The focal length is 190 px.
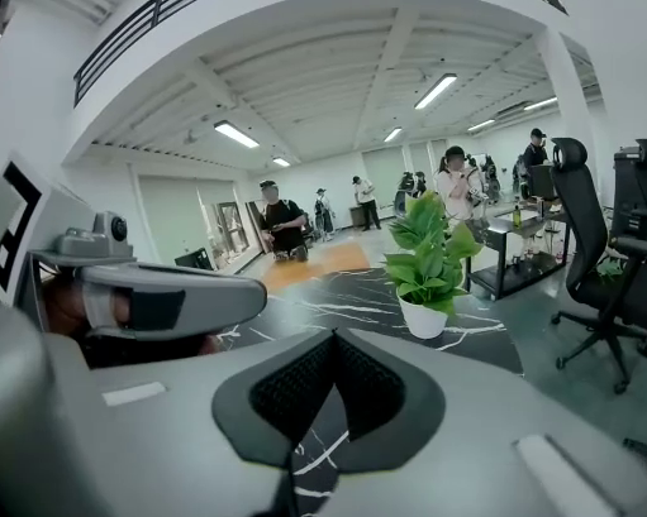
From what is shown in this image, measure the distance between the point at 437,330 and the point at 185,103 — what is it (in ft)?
9.847

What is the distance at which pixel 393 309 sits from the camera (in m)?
0.477

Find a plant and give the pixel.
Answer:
[612, 266]

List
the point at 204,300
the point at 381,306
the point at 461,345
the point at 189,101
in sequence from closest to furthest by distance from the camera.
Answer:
the point at 204,300 < the point at 461,345 < the point at 381,306 < the point at 189,101

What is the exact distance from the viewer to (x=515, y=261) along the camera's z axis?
52.12 inches

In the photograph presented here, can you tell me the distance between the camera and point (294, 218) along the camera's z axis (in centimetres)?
223.9

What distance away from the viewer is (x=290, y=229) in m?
2.187

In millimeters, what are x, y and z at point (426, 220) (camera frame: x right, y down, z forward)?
(207, -74, 349)

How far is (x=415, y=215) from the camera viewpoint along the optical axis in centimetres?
36.5

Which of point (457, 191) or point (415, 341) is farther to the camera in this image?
point (457, 191)

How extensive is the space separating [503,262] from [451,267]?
53.64 inches

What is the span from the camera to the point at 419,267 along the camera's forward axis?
0.327 meters

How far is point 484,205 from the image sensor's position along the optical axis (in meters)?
1.456

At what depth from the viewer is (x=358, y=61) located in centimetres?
158.1

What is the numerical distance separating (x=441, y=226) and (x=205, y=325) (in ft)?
1.330

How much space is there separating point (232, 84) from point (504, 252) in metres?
3.113

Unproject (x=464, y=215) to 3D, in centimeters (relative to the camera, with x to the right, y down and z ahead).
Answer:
(142.0, -41.4, 161.3)

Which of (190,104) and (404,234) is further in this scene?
(190,104)
